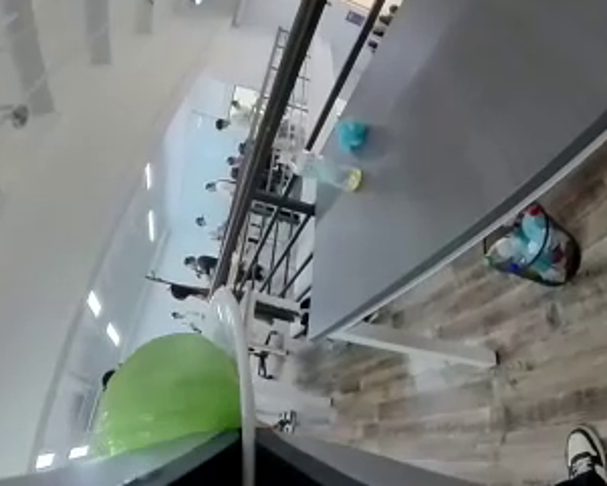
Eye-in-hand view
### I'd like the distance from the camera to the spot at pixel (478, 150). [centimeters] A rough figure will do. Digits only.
43

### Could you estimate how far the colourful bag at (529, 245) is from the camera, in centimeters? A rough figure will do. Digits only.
85

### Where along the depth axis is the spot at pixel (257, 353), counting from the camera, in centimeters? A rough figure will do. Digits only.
344

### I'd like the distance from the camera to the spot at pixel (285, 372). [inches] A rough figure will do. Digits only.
125

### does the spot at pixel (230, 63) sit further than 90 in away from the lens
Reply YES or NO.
YES.

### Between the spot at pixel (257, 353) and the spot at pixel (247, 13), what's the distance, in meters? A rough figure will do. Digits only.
6.34

